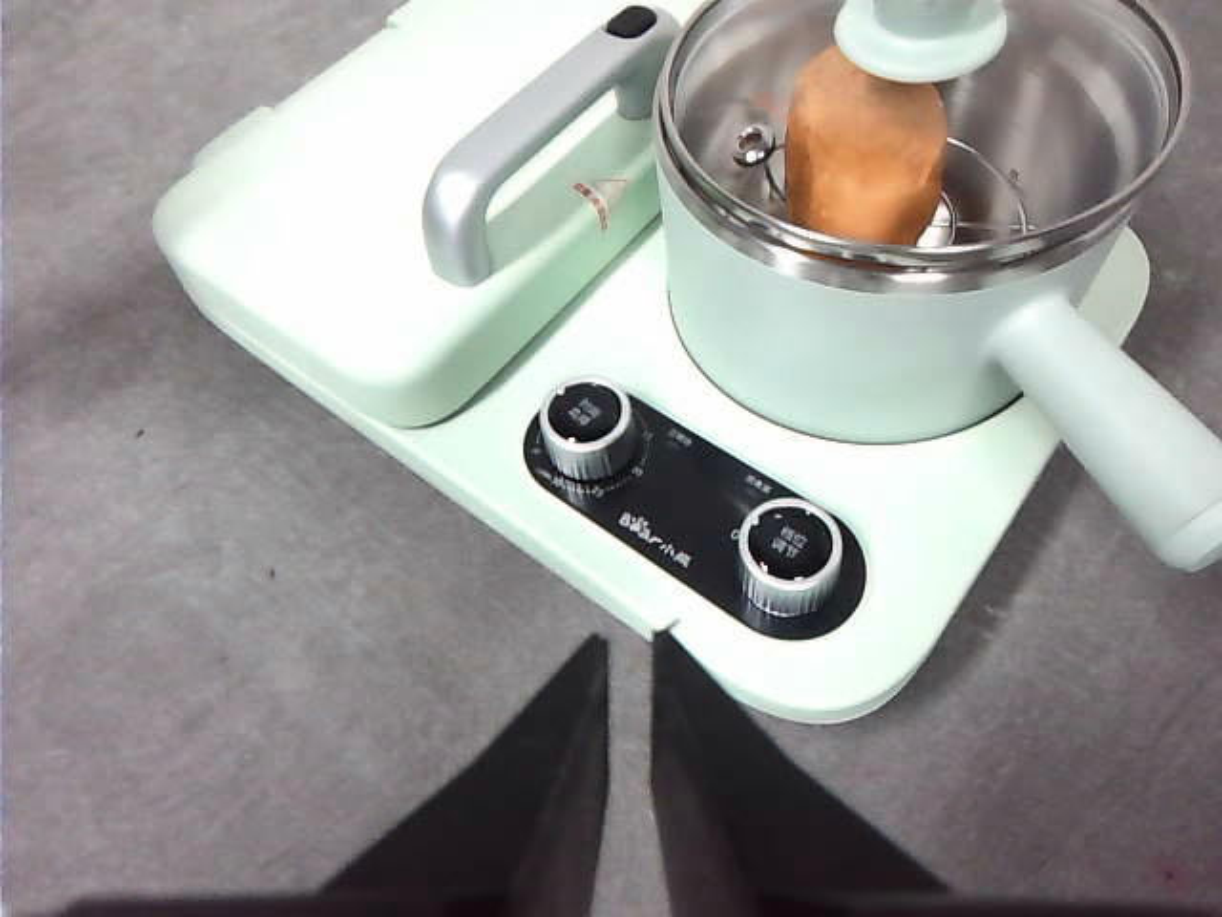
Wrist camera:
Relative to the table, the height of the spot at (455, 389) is 69 mm.
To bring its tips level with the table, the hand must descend 205 mm.
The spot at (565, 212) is 90 mm above the table.
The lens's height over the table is 325 mm.
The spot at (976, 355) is 103 mm above the table.
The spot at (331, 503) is 0 mm above the table.
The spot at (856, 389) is 87 mm above the table.
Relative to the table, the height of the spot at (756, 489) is 57 mm.
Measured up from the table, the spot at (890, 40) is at 167 mm.
